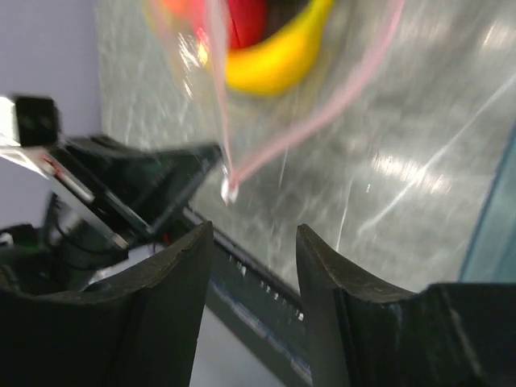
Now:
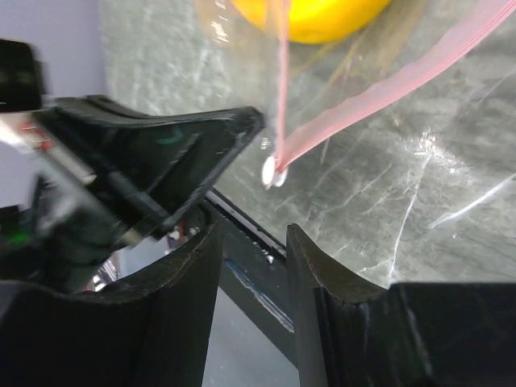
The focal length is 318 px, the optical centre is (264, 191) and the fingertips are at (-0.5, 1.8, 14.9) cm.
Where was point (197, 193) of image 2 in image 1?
[172, 208]
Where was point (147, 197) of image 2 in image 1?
[133, 211]
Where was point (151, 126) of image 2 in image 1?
[139, 157]
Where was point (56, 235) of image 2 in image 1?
[62, 243]
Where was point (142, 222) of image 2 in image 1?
[129, 232]
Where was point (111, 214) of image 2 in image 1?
[105, 226]
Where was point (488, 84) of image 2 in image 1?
[383, 123]
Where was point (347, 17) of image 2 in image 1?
[279, 75]
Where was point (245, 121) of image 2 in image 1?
[208, 152]
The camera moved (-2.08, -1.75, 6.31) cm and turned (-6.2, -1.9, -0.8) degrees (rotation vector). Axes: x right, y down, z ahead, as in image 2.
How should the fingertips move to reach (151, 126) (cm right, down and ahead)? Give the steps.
Same point in image 1: (139, 157)
Lens distortion: small
Corrected for the turn = (139, 157) rotated by (6.2, 1.9, 0.8) degrees = (150, 121)
Disparity in y = 121 - 126 = -5 px, too small to triangulate
Estimated depth ~ 18.5 cm
Right of the camera = (x - centre x) * depth / focal length = (151 - 264) * 18.5 / 318 = -6.6 cm
Down from the camera = (y - centre y) * depth / focal length = (126 - 191) * 18.5 / 318 = -3.8 cm
Offset = (right, down, depth) - fingertips = (-6.6, -3.8, 18.5) - (-0.5, 1.8, 14.9) = (-6.1, -5.6, 3.6) cm
Would the fingertips close on that exact spot? no
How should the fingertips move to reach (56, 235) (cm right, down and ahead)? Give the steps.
Same point in image 1: (62, 243)
Lens distortion: small
Corrected for the turn = (62, 243) rotated by (6.2, 1.9, 0.8) degrees = (78, 205)
Disparity in y = 205 - 235 = -30 px
Pixels from centre = 205 - 191 = 14 px
Depth = (focal length * move down - pixels from centre * move ahead) / disparity = (318 * (-1.75) - 14 * 6.31) / (-30) = (-556.5 - 88.34) / (-30) = -644.84 / (-30) = 21.5 cm
Right of the camera = (x - centre x) * depth / focal length = (56 - 264) * 21.5 / 318 = -14.1 cm
Down from the camera = (y - centre y) * depth / focal length = (235 - 191) * 21.5 / 318 = 3.0 cm
Offset = (right, down, depth) - fingertips = (-14.1, 3.0, 21.5) - (-0.5, 1.8, 14.9) = (-13.6, 1.2, 6.6) cm
Would the fingertips close on that exact spot? no
